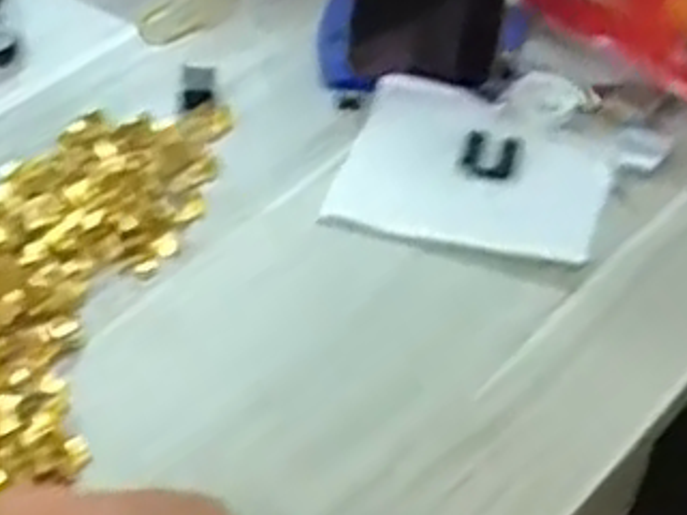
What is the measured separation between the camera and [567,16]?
2.202 feet

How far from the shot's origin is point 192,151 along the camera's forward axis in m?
0.605

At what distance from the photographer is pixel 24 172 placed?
59.2 centimetres

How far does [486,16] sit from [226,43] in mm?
135

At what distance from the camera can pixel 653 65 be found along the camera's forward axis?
0.650 meters

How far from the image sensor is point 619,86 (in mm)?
659

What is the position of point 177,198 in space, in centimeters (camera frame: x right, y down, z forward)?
(-7.7, -2.7, 59.4)

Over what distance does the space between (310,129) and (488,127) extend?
0.084 metres

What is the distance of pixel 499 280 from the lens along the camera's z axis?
56.2 cm

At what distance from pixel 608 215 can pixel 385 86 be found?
0.125 meters

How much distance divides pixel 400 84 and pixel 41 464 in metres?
0.268

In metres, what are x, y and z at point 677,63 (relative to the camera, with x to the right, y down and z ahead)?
(0.160, -0.094, 0.641)

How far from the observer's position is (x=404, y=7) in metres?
0.643

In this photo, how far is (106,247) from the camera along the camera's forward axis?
557 millimetres

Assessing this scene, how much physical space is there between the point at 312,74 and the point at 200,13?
8.1 cm

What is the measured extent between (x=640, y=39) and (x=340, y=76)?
0.488 ft

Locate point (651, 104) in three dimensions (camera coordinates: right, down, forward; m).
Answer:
(0.150, -0.075, 0.650)

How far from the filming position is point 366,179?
1.949 feet
